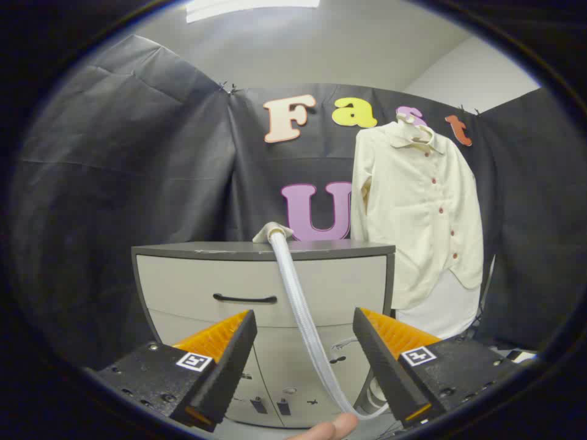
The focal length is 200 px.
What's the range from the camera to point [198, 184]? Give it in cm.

Somewhere near 65.5 centimetres.

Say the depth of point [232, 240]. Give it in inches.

30.3 inches from the camera.

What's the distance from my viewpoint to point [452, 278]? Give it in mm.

I'd say 399 millimetres.

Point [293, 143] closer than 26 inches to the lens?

no

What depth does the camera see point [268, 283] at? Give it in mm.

Somewhere near 300 millimetres.

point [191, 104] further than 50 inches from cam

no

